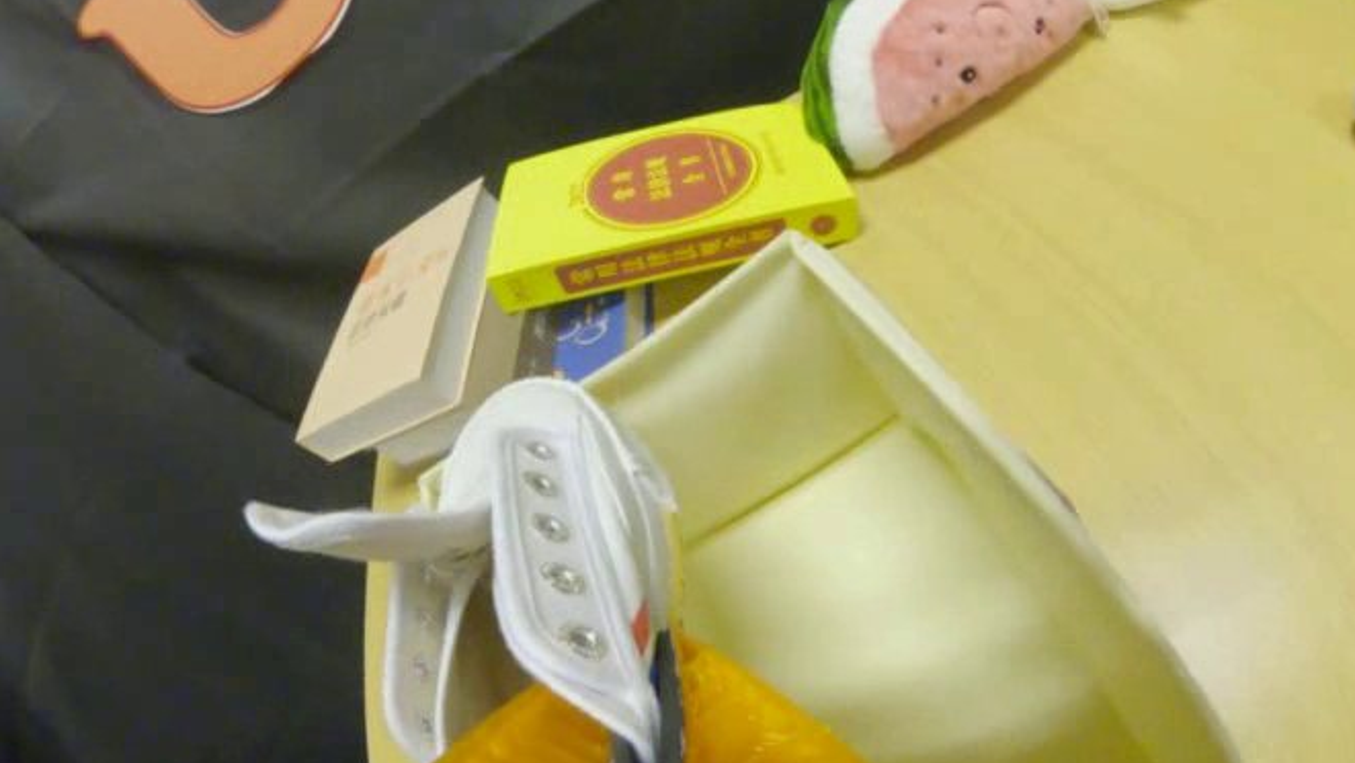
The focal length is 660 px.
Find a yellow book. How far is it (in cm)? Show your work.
Position in the image: (663, 202)
Endpoints: (493, 238), (836, 164)
Apparent span = √((836 − 493)² + (238 − 164)²) = 351 px
Physical span ≈ 26.2 cm
Depth = focal length × physical span / apparent span = 660 × 26.2 / 351 = 49.3 cm
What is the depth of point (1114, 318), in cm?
30.5
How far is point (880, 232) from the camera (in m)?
0.46
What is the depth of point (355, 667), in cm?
73.7
